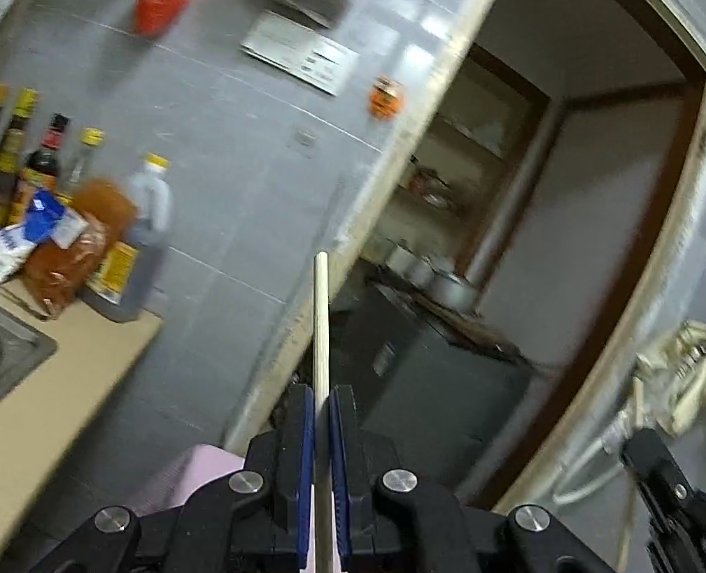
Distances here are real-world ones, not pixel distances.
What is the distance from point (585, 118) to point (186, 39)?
175.8cm

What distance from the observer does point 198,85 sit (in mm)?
609

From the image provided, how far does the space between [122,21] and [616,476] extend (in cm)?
141.2

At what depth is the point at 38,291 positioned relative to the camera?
0.49 metres

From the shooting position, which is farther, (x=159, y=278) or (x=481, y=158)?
(x=481, y=158)

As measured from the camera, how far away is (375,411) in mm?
1210

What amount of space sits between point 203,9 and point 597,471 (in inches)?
50.67

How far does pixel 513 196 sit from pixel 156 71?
1776 millimetres

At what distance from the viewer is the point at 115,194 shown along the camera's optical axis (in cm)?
55.1

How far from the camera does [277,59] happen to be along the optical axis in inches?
24.14

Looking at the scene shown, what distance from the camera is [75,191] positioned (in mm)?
569

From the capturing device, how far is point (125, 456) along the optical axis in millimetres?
744

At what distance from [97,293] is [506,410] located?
124.6 centimetres

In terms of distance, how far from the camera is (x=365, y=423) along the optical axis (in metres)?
1.22

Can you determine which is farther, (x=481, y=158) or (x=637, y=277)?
(x=481, y=158)

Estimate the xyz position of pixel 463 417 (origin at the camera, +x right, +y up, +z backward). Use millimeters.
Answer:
(354, -412, -1291)

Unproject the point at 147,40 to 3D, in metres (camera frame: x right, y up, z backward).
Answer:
(-0.332, 0.414, -0.571)

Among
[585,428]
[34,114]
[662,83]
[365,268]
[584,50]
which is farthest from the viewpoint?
[365,268]

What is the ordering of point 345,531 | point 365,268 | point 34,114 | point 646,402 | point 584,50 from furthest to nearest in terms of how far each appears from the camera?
1. point 365,268
2. point 584,50
3. point 646,402
4. point 34,114
5. point 345,531

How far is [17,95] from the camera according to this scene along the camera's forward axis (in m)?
0.52

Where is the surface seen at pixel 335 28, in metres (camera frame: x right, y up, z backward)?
(-0.021, 0.425, -0.617)

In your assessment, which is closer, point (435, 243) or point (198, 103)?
point (198, 103)
